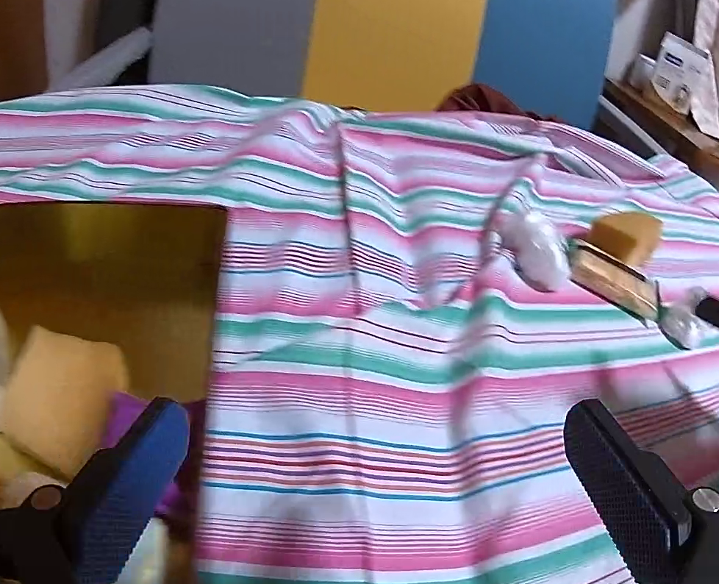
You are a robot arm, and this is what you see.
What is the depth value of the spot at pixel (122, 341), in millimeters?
259 mm
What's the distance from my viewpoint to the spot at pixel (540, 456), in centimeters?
23.6 cm
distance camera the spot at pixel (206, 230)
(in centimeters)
29.2 cm
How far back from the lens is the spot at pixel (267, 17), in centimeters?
83.8 cm
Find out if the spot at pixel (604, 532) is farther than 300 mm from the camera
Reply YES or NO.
NO
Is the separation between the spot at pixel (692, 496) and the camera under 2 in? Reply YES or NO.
NO
